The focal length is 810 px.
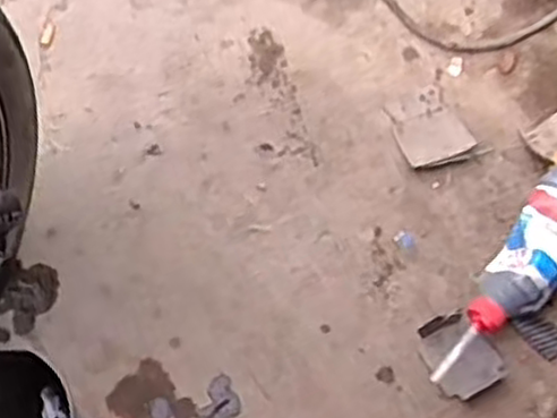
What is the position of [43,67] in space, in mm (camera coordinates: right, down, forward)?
(-251, -151, 852)

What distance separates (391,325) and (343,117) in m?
0.221

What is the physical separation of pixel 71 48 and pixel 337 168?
1.029ft

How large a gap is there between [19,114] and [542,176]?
498mm

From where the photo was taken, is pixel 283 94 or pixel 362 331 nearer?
pixel 362 331

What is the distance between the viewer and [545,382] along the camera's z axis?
2.485ft

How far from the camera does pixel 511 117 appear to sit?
33.37 inches

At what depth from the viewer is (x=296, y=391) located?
754 millimetres

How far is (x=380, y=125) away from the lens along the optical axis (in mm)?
845

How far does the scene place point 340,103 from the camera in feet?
2.803

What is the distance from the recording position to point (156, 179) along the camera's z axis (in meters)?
0.813

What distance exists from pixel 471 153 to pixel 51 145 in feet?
1.392

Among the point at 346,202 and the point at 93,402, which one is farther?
the point at 346,202

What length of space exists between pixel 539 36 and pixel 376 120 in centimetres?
19.8

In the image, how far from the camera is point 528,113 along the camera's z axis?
84.9cm

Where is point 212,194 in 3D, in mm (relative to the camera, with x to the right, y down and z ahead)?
(-66, -15, 810)

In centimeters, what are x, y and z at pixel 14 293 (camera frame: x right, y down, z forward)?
(-25.1, 8.1, 76.4)

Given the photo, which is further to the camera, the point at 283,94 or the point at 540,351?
the point at 283,94

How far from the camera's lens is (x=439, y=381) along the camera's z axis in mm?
746

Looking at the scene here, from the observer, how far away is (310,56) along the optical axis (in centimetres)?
86.8

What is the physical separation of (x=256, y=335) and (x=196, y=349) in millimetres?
57
